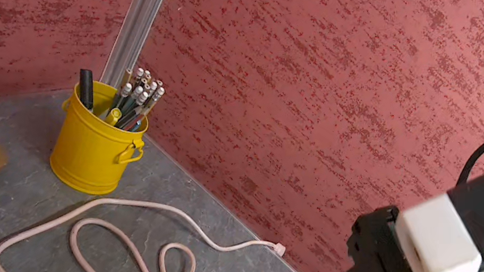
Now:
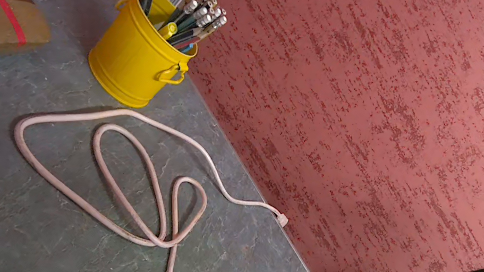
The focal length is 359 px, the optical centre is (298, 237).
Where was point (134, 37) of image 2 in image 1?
[84, 133]
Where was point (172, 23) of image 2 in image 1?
[115, 109]
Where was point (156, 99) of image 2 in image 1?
[125, 178]
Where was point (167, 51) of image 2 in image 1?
[118, 135]
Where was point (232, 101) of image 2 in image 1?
[202, 152]
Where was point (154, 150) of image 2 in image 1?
[133, 227]
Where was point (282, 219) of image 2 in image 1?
[279, 249]
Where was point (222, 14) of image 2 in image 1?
[158, 85]
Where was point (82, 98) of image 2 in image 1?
[51, 204]
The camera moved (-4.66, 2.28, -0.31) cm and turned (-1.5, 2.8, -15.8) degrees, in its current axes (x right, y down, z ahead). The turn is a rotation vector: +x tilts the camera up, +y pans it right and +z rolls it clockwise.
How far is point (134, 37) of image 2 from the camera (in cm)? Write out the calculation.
Same point in image 1: (84, 133)
Lens distortion: small, but non-square pixels can throw off triangulation
Estimated depth ≈ 44.8 cm
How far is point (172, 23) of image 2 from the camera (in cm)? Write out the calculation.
Same point in image 1: (115, 109)
Lens distortion: small, but non-square pixels can throw off triangulation
Estimated depth ≈ 44.0 cm
